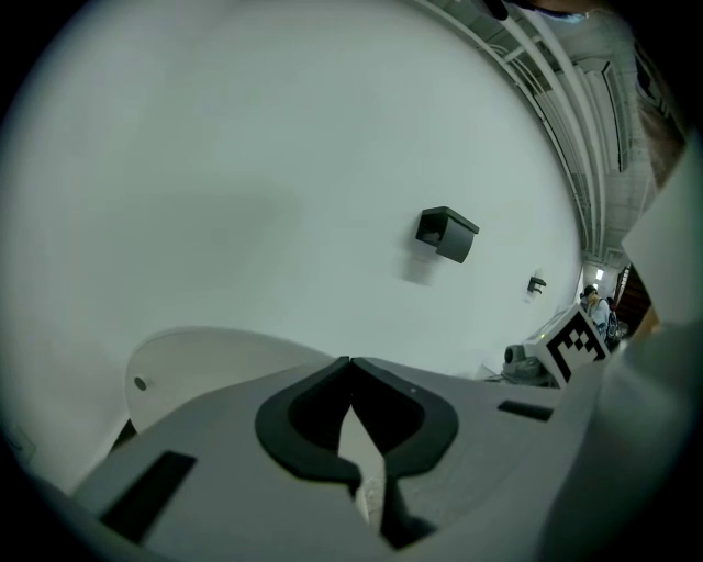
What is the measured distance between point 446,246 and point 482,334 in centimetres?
66.0

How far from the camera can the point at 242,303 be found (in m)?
0.431

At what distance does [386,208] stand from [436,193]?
20.2 cm

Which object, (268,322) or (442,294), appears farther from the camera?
(442,294)

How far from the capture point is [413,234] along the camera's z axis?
50.4 centimetres

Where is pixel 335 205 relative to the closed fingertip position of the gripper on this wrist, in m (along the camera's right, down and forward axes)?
(-0.053, -0.253, 0.320)

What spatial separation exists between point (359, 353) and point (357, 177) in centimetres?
57.4

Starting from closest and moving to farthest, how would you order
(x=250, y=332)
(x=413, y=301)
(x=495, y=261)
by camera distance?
(x=250, y=332) < (x=413, y=301) < (x=495, y=261)

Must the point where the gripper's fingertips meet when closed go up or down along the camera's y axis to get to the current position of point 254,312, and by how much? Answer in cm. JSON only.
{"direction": "down", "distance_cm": 4.7}

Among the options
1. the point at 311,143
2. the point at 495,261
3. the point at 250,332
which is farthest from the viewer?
the point at 495,261

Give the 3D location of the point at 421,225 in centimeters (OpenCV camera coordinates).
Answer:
(22.2, -17.1, 49.7)

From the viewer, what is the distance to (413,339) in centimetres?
61.0

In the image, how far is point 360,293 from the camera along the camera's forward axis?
50.9cm

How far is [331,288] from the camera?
483mm

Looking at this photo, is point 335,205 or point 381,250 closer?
point 335,205

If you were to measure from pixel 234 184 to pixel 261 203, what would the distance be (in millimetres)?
97

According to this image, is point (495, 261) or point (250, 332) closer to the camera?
point (250, 332)

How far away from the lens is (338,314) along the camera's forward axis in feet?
1.667

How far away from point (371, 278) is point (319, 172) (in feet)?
1.112

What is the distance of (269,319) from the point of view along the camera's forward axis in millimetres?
462

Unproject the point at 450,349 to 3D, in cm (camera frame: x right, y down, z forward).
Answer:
(47.3, 34.1, 69.1)

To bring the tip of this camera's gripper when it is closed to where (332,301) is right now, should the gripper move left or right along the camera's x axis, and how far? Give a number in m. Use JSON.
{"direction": "left", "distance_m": 0.068}

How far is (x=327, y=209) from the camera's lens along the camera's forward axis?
42.8 centimetres

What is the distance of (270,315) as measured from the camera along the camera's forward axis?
46.0cm

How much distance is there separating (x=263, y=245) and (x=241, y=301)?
179mm

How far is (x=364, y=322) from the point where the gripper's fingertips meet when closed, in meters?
0.437

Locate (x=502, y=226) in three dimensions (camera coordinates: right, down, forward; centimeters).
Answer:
(71.0, -24.6, 60.5)
